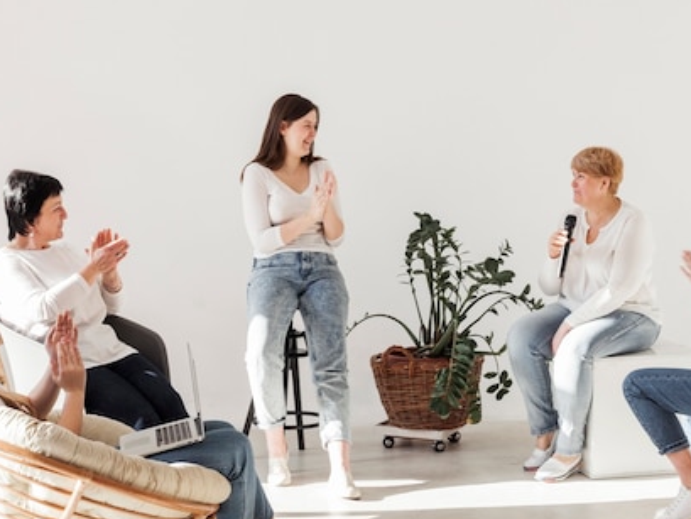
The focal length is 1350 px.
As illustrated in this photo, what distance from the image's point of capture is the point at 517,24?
7.12 meters

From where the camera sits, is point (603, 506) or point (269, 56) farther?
point (269, 56)

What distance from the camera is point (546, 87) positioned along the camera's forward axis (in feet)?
23.4

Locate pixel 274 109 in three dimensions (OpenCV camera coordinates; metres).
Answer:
(-0.30, -0.63, 5.73)

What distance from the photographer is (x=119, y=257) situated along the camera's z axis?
4.92 metres

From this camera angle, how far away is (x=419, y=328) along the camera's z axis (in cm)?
695

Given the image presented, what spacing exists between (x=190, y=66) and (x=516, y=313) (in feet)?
7.04

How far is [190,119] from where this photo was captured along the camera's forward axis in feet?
22.8

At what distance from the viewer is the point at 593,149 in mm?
5767

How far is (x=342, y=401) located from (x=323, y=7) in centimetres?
231

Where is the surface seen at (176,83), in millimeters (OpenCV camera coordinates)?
(-864, -898, 6940)

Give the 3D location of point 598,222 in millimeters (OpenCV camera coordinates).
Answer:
(1092, -160, 5837)

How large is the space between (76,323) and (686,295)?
12.2 feet

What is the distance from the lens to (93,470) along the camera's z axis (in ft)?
11.8

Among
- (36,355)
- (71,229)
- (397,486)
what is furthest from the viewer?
(71,229)

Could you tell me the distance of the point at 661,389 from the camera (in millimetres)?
4484

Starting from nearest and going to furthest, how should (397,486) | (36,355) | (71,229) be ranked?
(36,355) < (397,486) < (71,229)

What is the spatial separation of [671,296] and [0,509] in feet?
15.0

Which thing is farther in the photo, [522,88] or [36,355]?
[522,88]

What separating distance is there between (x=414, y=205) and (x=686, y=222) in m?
1.49

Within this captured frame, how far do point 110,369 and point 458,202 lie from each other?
9.07 ft

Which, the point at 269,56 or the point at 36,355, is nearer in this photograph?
the point at 36,355

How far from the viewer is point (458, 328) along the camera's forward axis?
22.3 ft
